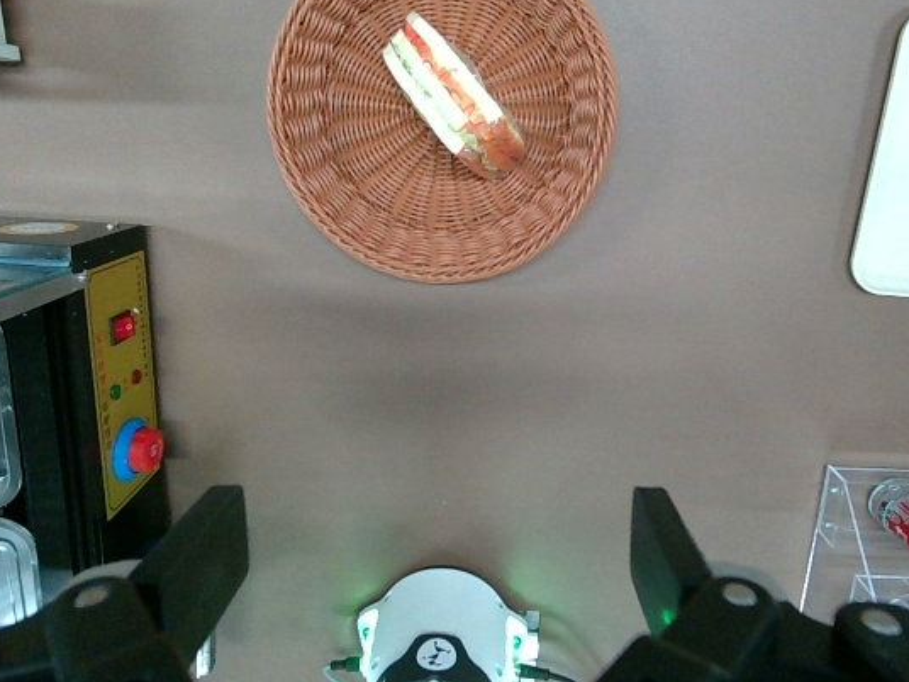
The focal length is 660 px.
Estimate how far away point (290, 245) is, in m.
0.634
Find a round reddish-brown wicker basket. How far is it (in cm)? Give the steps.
Pixel: (365, 167)
Edges: (268, 100), (616, 100)
Apparent size = 616 - 268 = 348 px
Physical size ≈ 29.1 cm
Distance from the camera = focal length × physical size / apparent size = 660 × 29.1 / 348 = 55.2 cm
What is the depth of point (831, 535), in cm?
70.2
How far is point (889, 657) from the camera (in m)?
0.089
